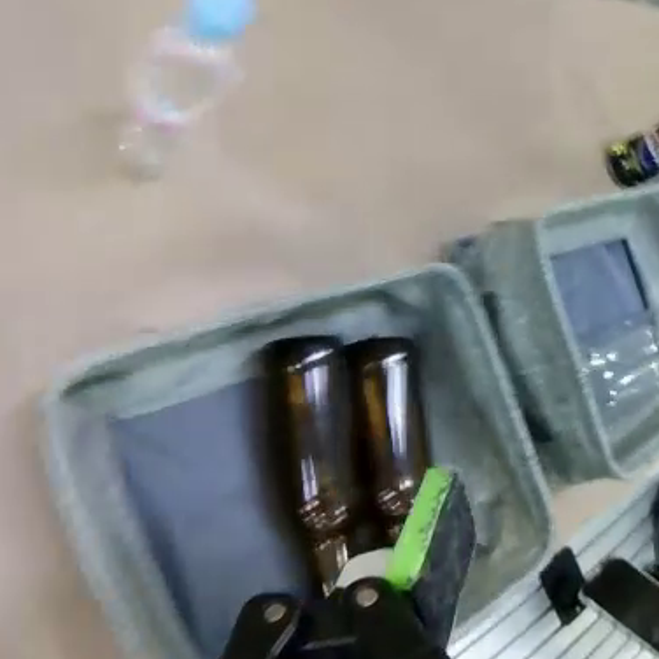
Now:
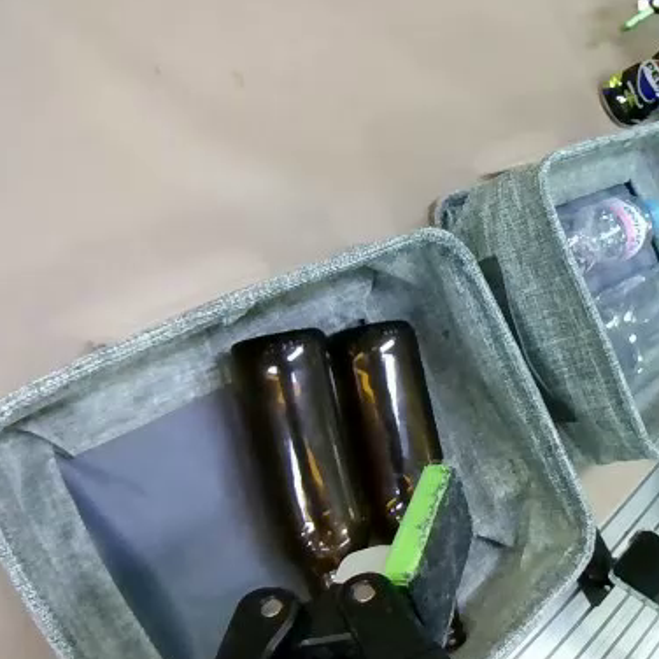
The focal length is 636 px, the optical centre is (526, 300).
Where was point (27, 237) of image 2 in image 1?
[96, 236]
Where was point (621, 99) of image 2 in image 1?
[624, 164]
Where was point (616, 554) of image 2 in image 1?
[588, 577]
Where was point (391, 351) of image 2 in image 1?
[396, 363]
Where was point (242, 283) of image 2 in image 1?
[277, 294]
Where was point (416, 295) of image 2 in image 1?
[421, 318]
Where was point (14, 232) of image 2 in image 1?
[86, 230]
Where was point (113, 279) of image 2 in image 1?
[167, 280]
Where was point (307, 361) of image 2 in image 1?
[326, 364]
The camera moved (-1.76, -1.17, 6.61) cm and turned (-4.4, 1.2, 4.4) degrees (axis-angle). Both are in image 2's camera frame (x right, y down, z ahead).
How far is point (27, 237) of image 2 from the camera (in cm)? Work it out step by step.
In image 1: (96, 236)
Lens distortion: too large to triangulate
Estimated depth ≈ 26.4 cm
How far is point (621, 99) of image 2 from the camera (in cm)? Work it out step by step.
In image 1: (624, 164)
Lens distortion: too large to triangulate
Estimated depth ≈ 64.0 cm
